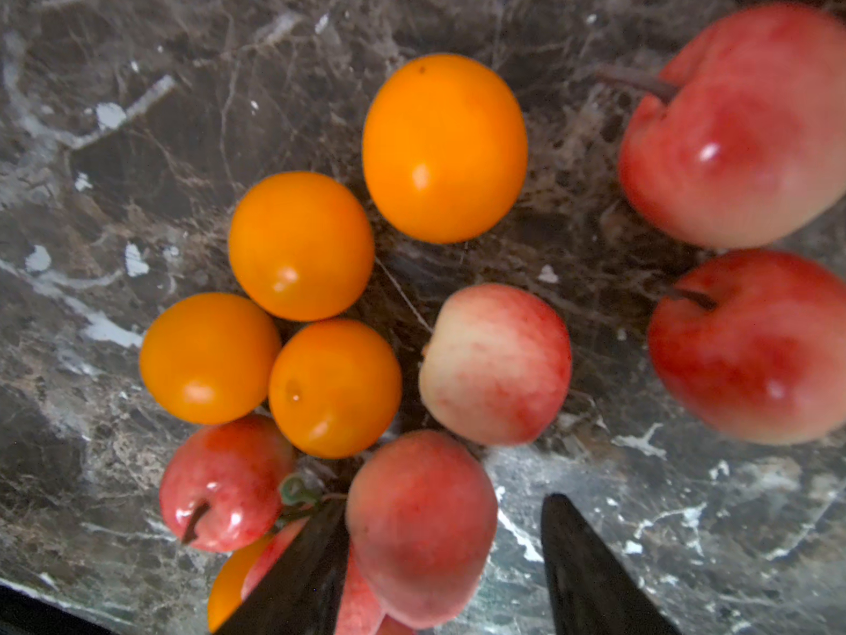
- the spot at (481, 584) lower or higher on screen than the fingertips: lower
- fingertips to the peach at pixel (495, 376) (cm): 4.7
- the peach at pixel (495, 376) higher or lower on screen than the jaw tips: higher
